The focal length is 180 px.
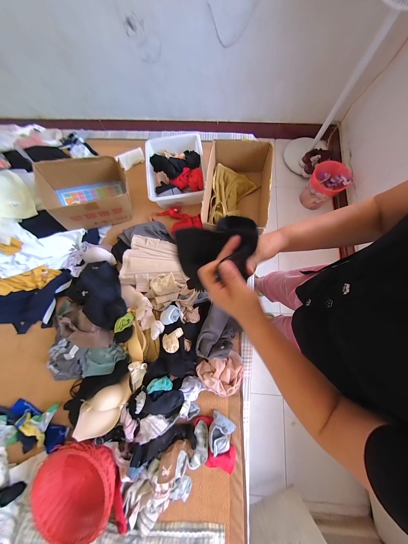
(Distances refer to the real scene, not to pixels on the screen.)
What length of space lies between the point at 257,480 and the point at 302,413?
117.1 cm

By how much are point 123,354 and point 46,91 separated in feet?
6.975

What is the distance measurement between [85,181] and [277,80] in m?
1.301

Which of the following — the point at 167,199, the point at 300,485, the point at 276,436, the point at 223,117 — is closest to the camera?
the point at 167,199

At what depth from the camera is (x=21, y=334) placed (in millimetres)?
788

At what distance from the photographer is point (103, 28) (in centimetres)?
110.4

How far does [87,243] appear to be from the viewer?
859 mm

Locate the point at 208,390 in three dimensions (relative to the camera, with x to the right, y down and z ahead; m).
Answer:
(0.019, 0.463, 0.709)

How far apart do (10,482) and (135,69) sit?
2.308 meters

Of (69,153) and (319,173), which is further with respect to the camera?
(319,173)

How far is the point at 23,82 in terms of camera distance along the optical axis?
4.501ft

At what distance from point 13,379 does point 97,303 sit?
1.631ft

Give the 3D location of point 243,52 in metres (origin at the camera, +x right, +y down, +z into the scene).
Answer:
(0.219, -1.229, 1.014)

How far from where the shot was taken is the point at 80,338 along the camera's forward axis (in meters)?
0.687

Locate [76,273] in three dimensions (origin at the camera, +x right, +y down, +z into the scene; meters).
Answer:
(-0.583, 0.005, 0.831)

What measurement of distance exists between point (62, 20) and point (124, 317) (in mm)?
1814

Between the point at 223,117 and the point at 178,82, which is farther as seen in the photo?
the point at 223,117

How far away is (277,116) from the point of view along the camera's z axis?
1386mm

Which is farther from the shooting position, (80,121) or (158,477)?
(80,121)

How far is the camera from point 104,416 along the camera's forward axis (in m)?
0.643

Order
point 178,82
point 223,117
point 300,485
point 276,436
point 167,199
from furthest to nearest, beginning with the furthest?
point 223,117 > point 178,82 > point 276,436 > point 300,485 > point 167,199

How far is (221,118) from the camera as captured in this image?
144.7 cm

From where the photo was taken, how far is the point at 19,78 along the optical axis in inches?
52.84
